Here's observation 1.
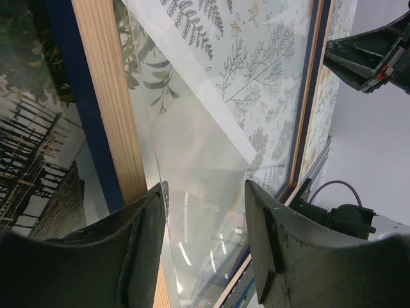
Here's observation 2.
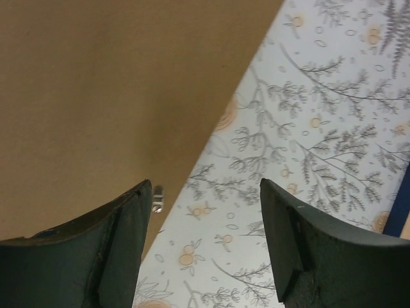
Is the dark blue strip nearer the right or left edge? right
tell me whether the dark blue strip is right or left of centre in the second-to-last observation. left
